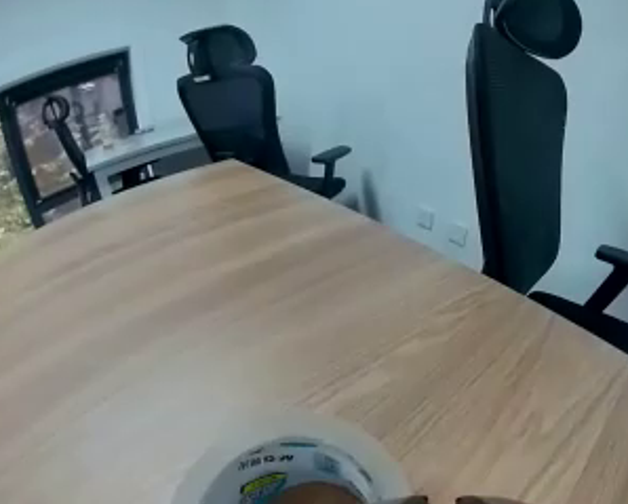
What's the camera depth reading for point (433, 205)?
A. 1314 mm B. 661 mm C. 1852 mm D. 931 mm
A
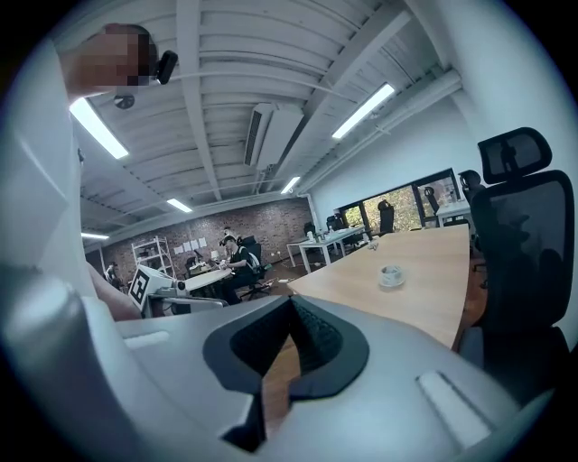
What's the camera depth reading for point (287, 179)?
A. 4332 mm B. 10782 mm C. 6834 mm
A
